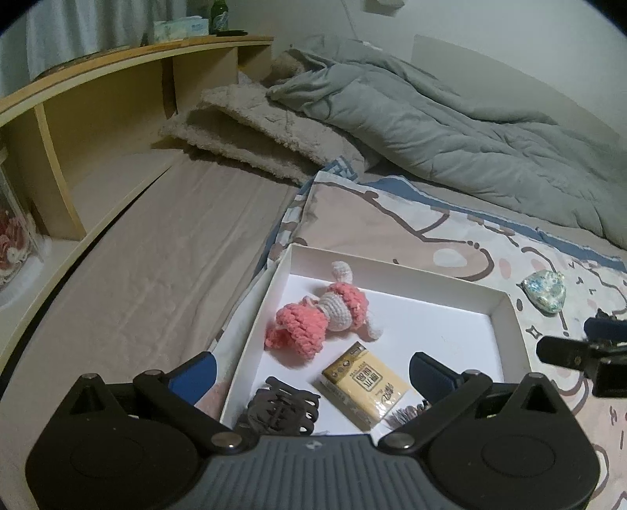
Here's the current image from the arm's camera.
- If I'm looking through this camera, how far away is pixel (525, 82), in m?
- Its depth is about 0.712 m.
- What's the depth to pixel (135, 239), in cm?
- Somewhere near 41.5 cm.
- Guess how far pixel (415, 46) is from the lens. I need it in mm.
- 777 mm from the camera.
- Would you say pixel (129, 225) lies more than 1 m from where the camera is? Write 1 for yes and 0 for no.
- 0
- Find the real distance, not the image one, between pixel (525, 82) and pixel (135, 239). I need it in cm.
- Around 139.0 cm.
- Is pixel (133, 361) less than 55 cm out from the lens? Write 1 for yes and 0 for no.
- 1
